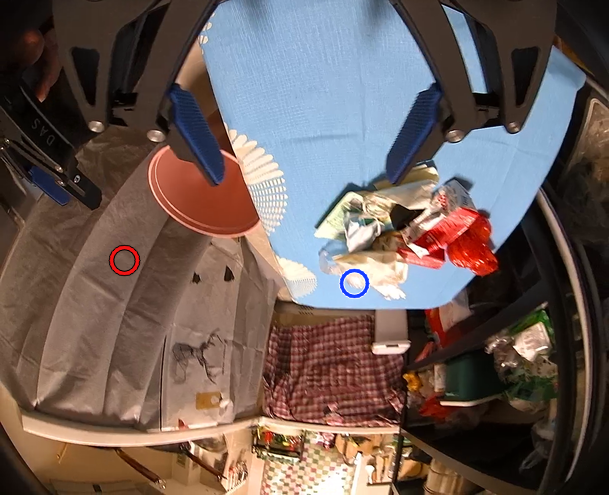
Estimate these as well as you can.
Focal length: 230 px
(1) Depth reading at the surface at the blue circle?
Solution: 38.6 cm
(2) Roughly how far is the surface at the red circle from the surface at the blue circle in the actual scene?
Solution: 47.1 cm
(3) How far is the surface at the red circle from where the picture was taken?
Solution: 39.2 cm
